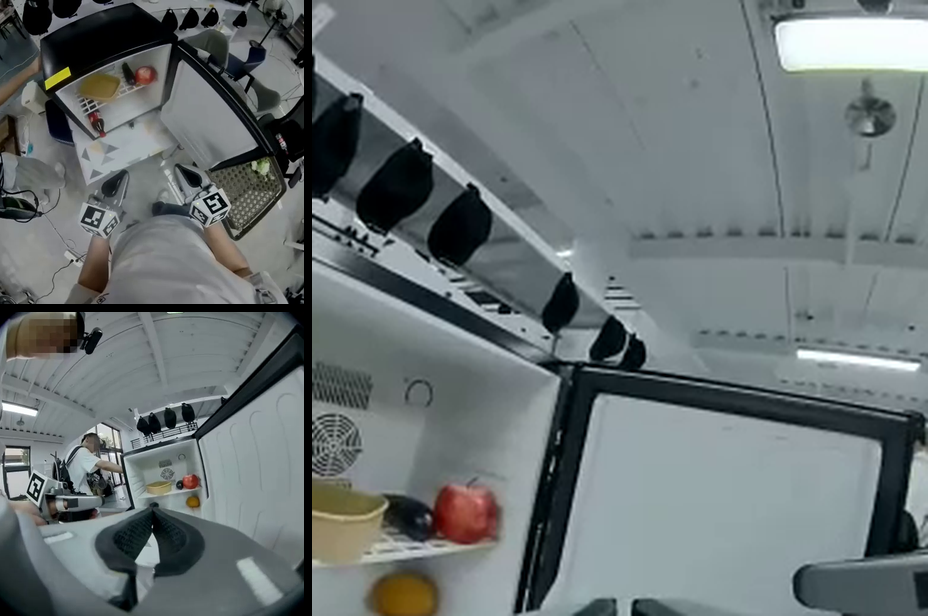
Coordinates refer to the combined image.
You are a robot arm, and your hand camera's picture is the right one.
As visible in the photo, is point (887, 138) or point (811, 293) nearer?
point (887, 138)

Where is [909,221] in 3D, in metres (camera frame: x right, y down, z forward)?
(2.029, -0.736, 2.333)

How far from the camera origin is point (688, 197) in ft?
9.38

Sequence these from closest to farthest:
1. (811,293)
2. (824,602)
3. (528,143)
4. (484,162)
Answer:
(824,602), (528,143), (484,162), (811,293)

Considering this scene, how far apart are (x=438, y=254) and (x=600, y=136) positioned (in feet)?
5.62

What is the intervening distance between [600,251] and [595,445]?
2.87 m

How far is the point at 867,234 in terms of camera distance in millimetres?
2617

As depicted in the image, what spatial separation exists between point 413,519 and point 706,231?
10.326 feet

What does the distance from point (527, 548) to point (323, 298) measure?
37.5cm

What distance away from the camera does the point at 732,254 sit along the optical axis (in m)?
3.10

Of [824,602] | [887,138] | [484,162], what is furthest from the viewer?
[484,162]

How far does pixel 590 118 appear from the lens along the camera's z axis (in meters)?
2.34

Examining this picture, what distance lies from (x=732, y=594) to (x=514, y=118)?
2.49 metres

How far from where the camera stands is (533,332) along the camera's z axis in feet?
8.59

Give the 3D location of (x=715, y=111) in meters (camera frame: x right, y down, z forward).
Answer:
(0.524, -1.139, 2.091)

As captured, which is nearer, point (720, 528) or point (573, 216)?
point (720, 528)

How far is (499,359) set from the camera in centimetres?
42.1

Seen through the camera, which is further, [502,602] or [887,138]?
[887,138]

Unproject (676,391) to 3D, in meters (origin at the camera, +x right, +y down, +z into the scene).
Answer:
(0.067, 0.097, 0.427)

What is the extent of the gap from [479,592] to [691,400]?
1.314 ft

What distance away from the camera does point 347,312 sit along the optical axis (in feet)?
1.02

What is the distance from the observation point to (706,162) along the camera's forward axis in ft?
8.18

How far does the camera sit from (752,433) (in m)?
0.39
